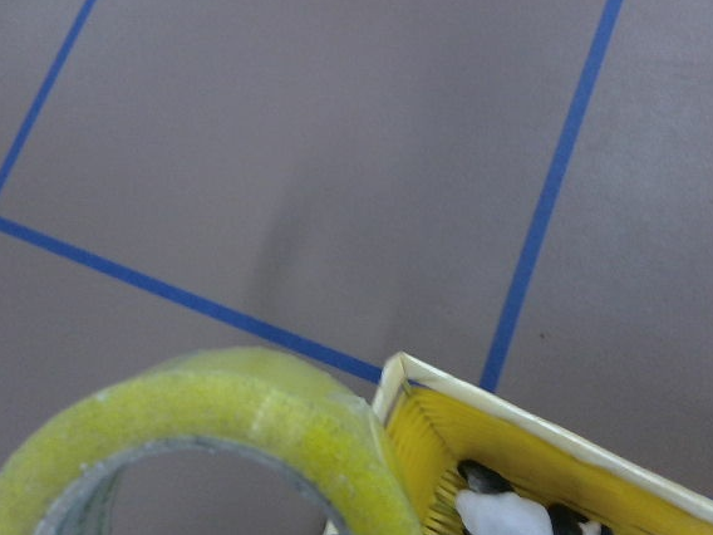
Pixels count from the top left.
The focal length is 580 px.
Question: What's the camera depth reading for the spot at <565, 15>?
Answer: Approximately 40.6 cm.

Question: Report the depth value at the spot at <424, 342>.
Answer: Approximately 36.5 cm.

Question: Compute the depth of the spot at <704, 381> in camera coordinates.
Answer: Approximately 33.3 cm.

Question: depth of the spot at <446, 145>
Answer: Approximately 39.6 cm.

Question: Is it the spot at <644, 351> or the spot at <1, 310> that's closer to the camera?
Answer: The spot at <644, 351>.

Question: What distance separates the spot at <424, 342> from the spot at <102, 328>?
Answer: Approximately 22.6 cm.

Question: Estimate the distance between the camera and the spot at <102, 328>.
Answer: Approximately 40.6 cm.

